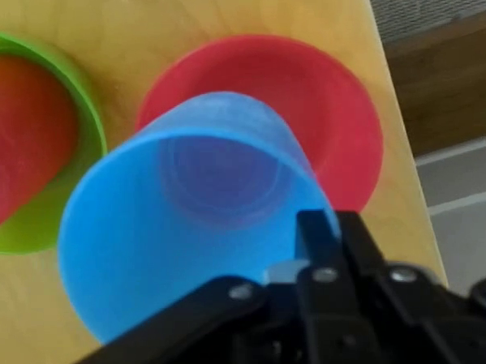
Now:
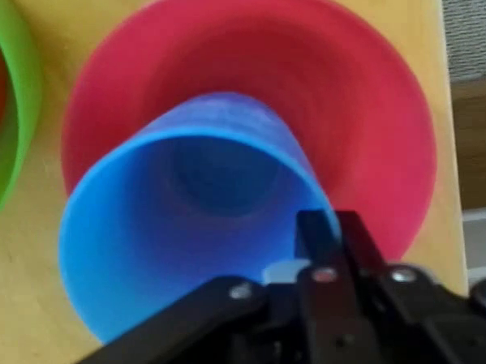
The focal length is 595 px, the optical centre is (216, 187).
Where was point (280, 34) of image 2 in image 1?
[266, 58]
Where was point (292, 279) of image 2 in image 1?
on the gripper
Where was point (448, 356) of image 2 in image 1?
on the gripper
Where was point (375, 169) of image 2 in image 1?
[345, 140]
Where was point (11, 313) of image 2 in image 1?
hidden
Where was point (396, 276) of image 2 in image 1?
on the gripper
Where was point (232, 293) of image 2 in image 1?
on the gripper
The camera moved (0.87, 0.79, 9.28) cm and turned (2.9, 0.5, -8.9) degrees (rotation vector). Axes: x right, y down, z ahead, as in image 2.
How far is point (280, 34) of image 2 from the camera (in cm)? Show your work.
Same point in image 1: (266, 58)
Lens distortion: small
Corrected for the turn = (266, 58) rotated by (-2.9, -0.5, 8.9) degrees = (277, 98)
Parallax in y = 98 - 34 = 64 px
Pixels from centre = 98 - 187 = -89 px
Depth = (focal length * move down - pixels from centre * move ahead) / parallax = (595 * 0.79 - (-89) * 9.28) / 64 = (470.05 - (-825.92)) / 64 = 1295.97 / 64 = 20.2 cm
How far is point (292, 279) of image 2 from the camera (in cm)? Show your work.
Same point in image 1: it moves with the camera, so can't triangulate
Estimated depth: about 13.5 cm
